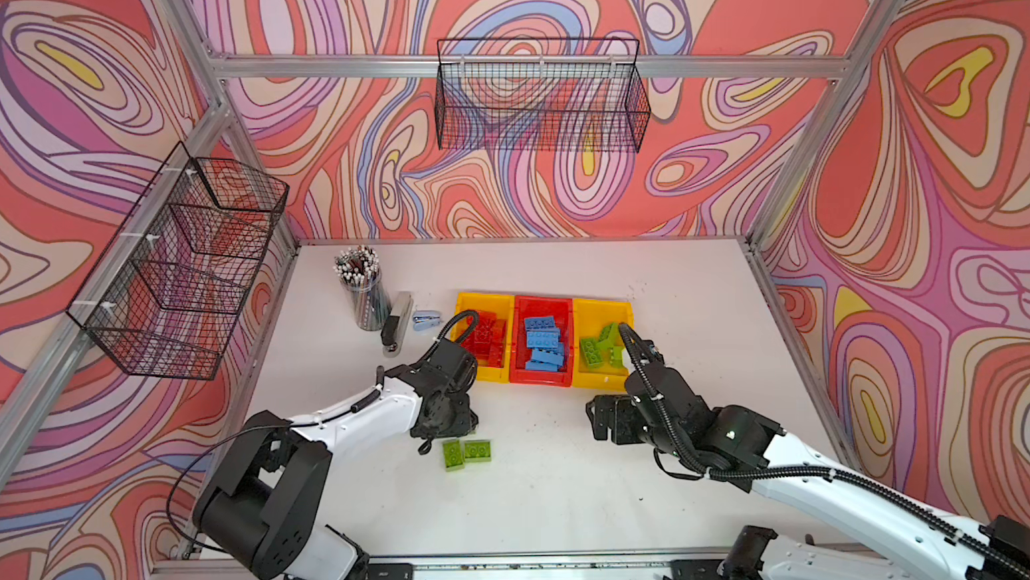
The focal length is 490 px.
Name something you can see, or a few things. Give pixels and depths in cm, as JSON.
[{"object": "blue brick under green", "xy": [549, 342], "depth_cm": 99.8}, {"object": "blue brick", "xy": [545, 358], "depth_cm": 97.7}, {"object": "blue brick", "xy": [538, 329], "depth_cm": 104.6}, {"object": "green brick square", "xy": [473, 450], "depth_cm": 87.6}, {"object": "red middle bin", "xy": [526, 306], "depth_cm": 106.6}, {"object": "small blue stapler", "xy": [420, 322], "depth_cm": 104.8}]
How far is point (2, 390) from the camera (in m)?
0.551
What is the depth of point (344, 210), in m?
1.219
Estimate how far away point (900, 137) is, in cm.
82.9
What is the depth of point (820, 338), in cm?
103.5
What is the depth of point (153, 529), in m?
0.772
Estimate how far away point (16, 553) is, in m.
0.555
